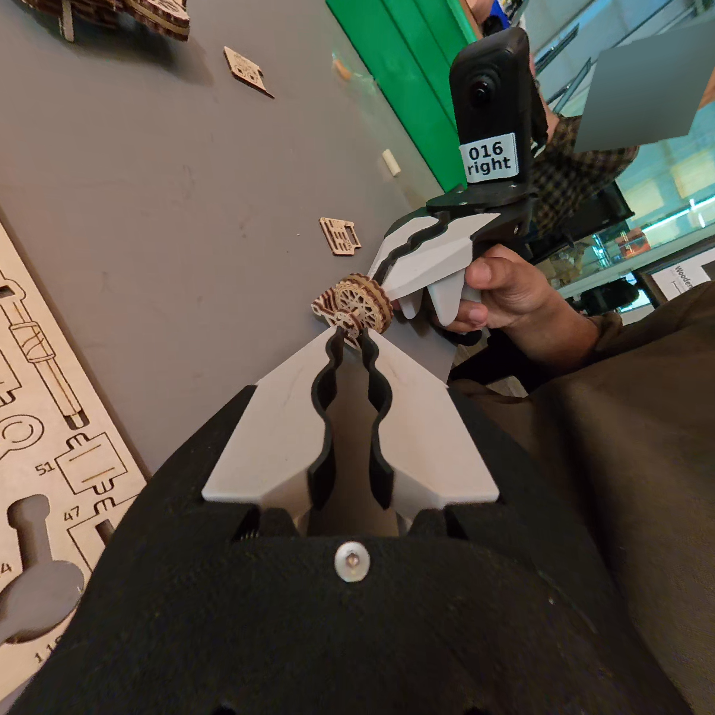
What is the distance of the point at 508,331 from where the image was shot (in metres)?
0.329

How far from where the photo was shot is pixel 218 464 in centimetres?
7.0

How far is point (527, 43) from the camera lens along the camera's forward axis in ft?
0.571

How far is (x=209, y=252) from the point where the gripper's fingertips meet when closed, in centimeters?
8.0

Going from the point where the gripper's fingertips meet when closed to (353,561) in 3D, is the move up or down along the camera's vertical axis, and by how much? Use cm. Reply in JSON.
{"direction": "down", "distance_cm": 5.1}

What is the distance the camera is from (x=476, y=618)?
0.044 metres

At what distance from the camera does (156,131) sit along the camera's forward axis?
0.146 m

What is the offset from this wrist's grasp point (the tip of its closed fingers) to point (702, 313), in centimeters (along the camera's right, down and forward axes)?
(30.1, -2.4, 10.9)

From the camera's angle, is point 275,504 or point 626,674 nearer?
point 626,674

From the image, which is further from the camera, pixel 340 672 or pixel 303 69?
pixel 303 69

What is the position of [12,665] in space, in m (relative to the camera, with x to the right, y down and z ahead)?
(-0.081, 0.072, 0.070)

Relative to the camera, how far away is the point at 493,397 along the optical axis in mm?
314

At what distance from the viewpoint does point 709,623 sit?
0.417 ft

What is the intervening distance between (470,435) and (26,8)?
9.31 inches

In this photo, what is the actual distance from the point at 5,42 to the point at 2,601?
19.0 centimetres

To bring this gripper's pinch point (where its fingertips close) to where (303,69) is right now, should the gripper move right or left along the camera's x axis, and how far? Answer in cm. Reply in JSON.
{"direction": "left", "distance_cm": 4.8}

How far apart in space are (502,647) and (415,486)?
0.029 meters

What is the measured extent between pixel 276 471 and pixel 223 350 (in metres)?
0.082

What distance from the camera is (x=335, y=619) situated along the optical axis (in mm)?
44

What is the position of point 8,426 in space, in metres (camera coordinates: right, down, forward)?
(-0.095, 0.019, 0.082)

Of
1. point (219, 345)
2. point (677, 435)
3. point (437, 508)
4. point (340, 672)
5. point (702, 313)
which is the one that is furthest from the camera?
point (702, 313)

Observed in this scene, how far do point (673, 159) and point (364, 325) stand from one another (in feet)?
19.470

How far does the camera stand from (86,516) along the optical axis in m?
0.086

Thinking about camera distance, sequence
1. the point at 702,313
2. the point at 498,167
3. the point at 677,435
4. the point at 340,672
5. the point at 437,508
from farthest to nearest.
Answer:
the point at 702,313 → the point at 498,167 → the point at 677,435 → the point at 437,508 → the point at 340,672

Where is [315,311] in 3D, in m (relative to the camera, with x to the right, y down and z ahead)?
(-0.023, -0.025, 0.166)

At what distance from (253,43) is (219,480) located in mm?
313

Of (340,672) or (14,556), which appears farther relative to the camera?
(14,556)
